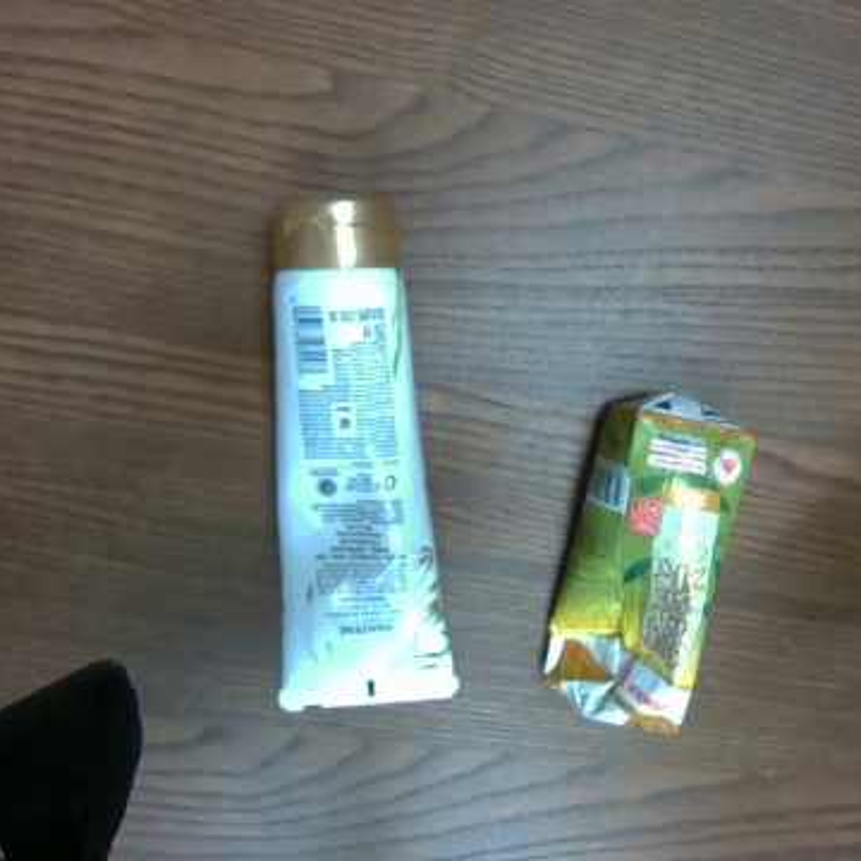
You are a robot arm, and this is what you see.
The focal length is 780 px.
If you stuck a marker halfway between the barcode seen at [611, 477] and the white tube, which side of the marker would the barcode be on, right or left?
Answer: Right.
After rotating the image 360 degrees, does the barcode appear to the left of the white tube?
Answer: No.
